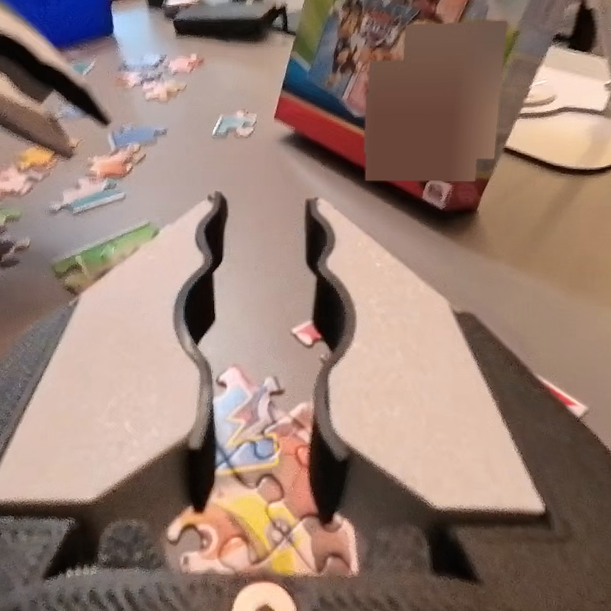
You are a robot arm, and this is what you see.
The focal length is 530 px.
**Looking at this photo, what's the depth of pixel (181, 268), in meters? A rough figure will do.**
0.10 m

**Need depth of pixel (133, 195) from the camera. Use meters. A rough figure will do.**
0.37 m

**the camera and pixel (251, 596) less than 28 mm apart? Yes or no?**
no

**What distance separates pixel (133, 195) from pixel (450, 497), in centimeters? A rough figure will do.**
35 cm

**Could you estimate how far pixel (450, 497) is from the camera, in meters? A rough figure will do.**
0.07 m

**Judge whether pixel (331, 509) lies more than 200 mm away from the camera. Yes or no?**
no

